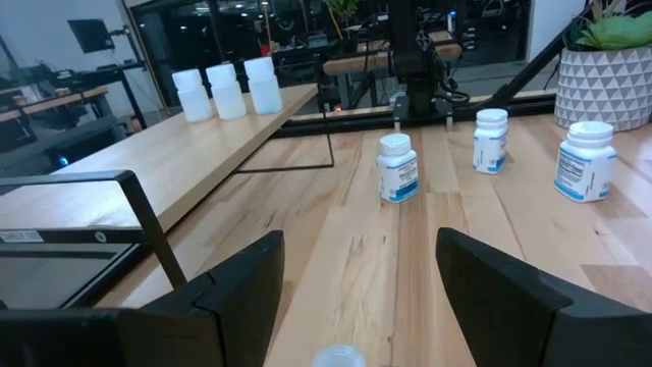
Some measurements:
From the camera's viewpoint, the closer of the point at (223, 277) and the point at (150, 46) is the point at (223, 277).
From the camera's viewpoint, the closer of the point at (396, 48) and the point at (102, 64) is the point at (396, 48).
From the camera's viewpoint, the closer of the point at (628, 256) and the point at (68, 148) is the point at (628, 256).
The point at (360, 334) lies at roughly 274 millimetres from the camera.
